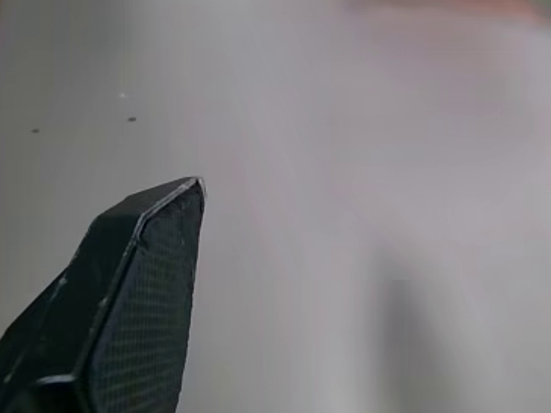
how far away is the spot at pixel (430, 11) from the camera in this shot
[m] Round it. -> It's about 0.27 metres away.
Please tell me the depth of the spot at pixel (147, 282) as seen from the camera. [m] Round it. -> Depth: 0.07 metres.
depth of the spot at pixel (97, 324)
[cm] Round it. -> Maybe 6 centimetres.
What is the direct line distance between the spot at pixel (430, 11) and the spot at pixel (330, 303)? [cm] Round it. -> It comes to 16 centimetres.
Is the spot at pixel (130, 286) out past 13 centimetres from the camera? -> no
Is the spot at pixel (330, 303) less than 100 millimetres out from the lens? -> no
